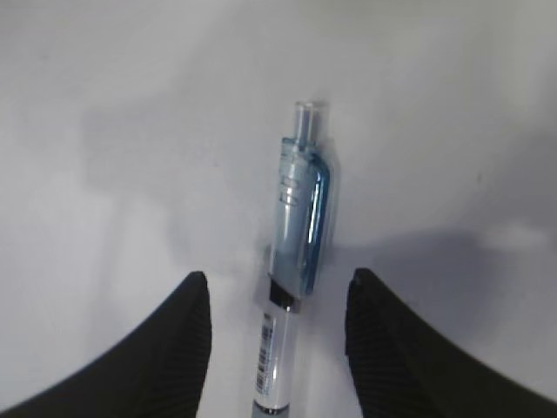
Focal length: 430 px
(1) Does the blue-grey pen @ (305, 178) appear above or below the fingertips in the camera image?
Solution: above
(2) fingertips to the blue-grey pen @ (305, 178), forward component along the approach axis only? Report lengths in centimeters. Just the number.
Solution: 1.8
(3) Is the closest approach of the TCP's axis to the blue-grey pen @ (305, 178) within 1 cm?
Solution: nope
